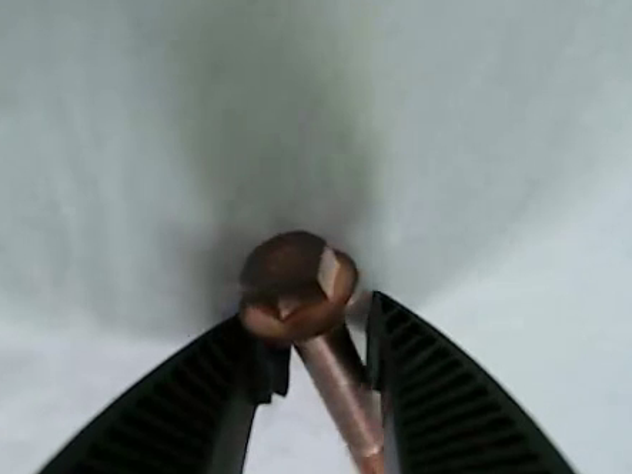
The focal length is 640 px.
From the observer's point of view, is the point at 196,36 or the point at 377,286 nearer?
the point at 196,36

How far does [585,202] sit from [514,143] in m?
0.02

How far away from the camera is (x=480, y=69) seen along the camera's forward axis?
121 mm

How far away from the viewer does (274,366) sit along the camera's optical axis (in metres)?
0.12

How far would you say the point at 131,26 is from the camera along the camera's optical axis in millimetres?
107

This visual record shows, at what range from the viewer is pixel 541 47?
4.77 inches

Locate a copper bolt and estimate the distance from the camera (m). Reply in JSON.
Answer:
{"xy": [330, 351], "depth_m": 0.124}

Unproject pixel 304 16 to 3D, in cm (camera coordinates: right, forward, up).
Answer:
(-0.2, 11.1, 3.8)

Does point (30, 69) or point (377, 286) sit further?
point (377, 286)

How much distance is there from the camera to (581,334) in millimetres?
153

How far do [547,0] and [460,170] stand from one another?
35 mm

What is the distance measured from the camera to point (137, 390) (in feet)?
0.34

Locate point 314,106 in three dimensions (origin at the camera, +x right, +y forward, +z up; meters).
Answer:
(0.000, 0.118, 0.024)

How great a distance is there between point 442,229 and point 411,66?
35 millimetres

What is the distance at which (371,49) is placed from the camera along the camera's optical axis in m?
0.12

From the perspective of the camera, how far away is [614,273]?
5.80 inches

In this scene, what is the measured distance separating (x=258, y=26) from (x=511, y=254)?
73 millimetres
